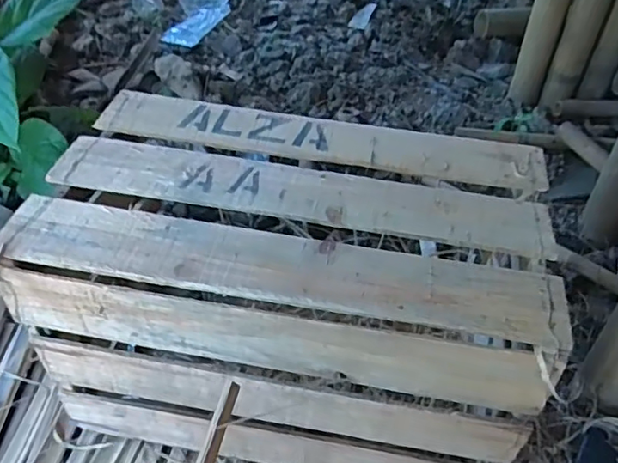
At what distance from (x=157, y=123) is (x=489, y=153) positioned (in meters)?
0.440

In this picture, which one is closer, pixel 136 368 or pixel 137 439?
pixel 136 368

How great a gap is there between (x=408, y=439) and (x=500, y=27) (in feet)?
4.704

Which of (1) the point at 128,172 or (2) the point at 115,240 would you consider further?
(1) the point at 128,172

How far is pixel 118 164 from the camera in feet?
2.257

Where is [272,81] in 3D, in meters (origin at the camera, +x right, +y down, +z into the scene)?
(-0.102, -0.408, 1.563)

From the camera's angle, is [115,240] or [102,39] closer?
[115,240]

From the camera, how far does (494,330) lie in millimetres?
525

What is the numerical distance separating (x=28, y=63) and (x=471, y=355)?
1.061 meters

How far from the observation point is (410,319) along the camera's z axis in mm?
532

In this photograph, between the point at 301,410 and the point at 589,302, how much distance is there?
0.699 metres

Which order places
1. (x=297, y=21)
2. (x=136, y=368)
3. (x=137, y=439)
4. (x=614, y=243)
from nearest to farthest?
1. (x=136, y=368)
2. (x=137, y=439)
3. (x=614, y=243)
4. (x=297, y=21)

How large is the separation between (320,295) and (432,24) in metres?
1.434

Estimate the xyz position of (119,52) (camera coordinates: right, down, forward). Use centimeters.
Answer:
(-53.9, -50.6, 162.8)

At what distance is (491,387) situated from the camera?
539mm

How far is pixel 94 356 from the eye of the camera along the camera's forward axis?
0.667m

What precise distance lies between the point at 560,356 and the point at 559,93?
1154mm

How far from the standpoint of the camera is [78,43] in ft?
5.333

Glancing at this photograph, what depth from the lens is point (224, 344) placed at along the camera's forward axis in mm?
598

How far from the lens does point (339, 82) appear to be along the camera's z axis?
1.569 m

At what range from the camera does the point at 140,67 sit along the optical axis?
4.911 feet

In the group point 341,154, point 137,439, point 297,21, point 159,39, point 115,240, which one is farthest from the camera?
point 297,21

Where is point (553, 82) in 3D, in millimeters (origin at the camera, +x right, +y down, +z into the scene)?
(625, -381, 1479)
